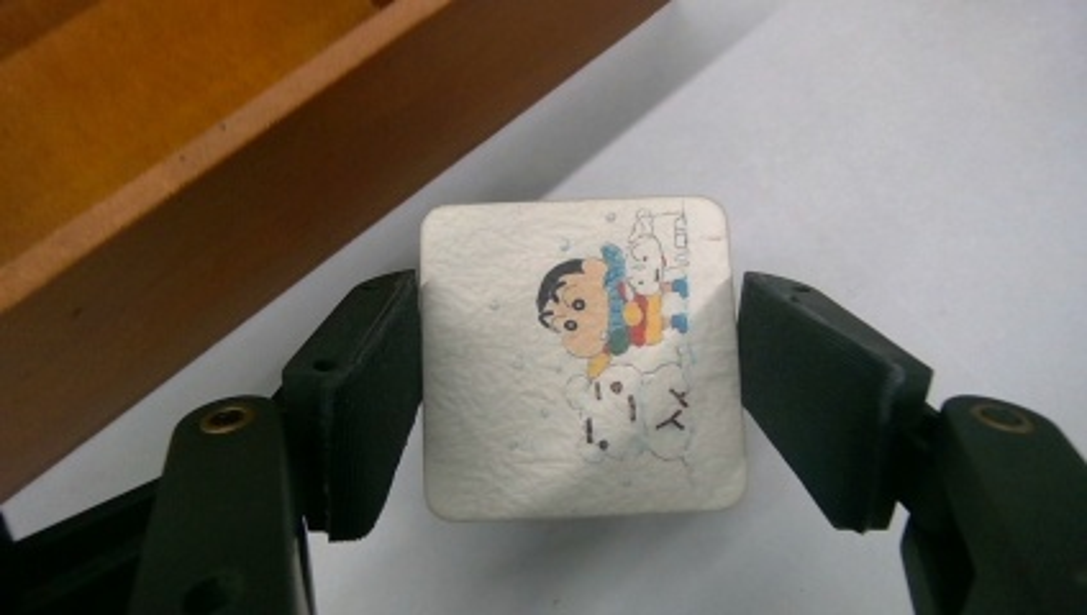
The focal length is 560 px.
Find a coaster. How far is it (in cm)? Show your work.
Position in the image: (583, 424)
Edges: (424, 363), (736, 353)
Span in pixels = sqrt((736 - 424)^2 + (363 - 353)^2) = 312 px
True span ≈ 5.1 cm
Distance = focal length * true span / span in pixels = 560 * 5.1 / 312 = 9.2 cm
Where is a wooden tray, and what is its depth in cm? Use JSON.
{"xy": [224, 129], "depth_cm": 9.4}
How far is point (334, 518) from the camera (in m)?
0.068
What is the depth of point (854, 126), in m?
0.151
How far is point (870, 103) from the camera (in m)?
0.152
